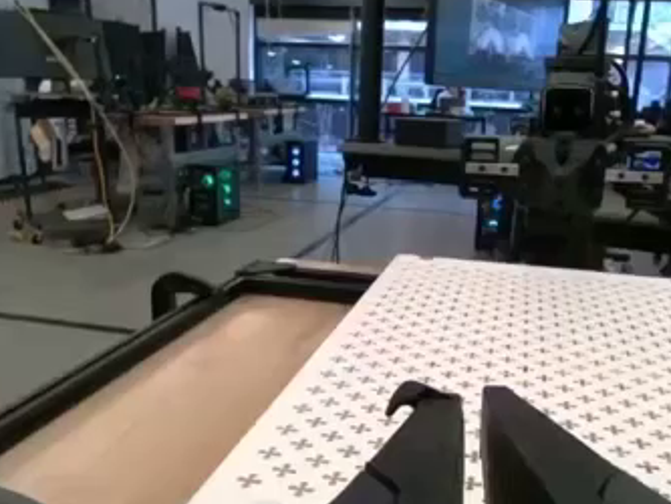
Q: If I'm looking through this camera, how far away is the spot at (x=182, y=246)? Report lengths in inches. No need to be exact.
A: The depth is 183 inches.
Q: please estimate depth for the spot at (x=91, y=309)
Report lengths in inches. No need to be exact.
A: Approximately 135 inches.
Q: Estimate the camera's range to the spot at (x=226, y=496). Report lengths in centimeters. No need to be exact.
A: Its depth is about 19 centimeters.
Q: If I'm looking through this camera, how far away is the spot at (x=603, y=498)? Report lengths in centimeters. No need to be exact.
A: It's 6 centimeters away.
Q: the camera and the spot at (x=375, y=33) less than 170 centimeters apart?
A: yes
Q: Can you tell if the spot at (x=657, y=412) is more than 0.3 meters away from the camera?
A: no
